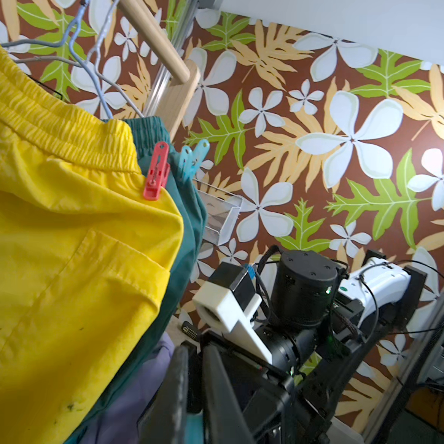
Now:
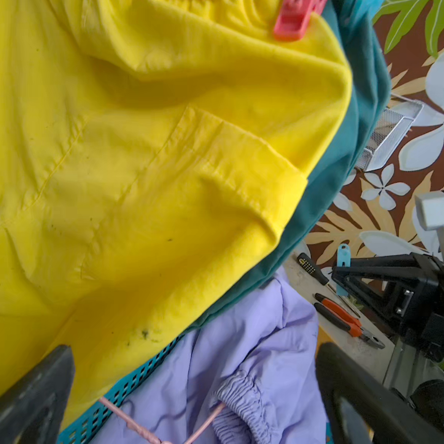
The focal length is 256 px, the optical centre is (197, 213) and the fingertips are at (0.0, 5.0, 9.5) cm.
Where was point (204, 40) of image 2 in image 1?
[104, 199]
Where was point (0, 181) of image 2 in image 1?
out of view
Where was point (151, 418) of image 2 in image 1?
out of view
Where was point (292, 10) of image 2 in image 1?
[151, 186]
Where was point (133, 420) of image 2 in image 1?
out of view
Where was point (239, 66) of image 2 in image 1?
[126, 212]
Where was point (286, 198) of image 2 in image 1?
[160, 284]
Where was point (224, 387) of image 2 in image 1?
out of view
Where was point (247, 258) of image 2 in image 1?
[142, 324]
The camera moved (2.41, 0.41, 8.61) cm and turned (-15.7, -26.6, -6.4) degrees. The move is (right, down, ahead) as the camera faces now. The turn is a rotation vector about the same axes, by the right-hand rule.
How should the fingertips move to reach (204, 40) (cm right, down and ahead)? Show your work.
Same point in image 1: (104, 199)
Lens distortion: small, but non-square pixels can throw off triangulation
Depth by eye ~ 12.5 cm
Right of the camera ~ 0.3 cm
Down from the camera ~ -7.9 cm
Offset = (right, down, depth) - fingertips = (0.3, -7.9, 12.5) - (0.0, 5.0, 9.5) = (0.3, -12.9, 3.0) cm
If I closed now, would that point be between the fingertips? no
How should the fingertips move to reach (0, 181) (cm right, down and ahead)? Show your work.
Same point in image 1: out of view, so can't triangulate
Depth by eye ~ 24.9 cm
Right of the camera ~ -19.1 cm
Down from the camera ~ -2.9 cm
Offset = (right, down, depth) - fingertips = (-19.1, -2.9, 24.9) - (0.0, 5.0, 9.5) = (-19.1, -7.9, 15.4) cm
If I closed now, would that point be between the fingertips? no
